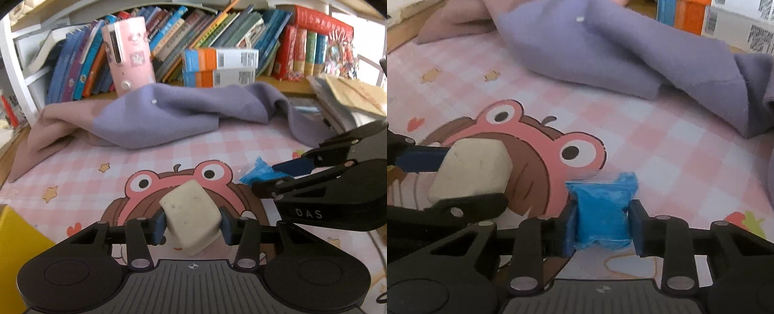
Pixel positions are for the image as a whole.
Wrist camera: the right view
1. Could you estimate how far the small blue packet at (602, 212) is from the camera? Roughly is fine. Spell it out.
Fourteen centimetres
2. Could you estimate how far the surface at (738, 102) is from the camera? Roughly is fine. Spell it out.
Nineteen centimetres
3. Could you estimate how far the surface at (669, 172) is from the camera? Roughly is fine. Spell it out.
Nineteen centimetres
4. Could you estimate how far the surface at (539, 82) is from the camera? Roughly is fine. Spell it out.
Twenty-eight centimetres
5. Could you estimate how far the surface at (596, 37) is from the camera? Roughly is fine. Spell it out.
Twenty-four centimetres
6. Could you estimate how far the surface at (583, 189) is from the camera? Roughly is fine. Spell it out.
Fourteen centimetres
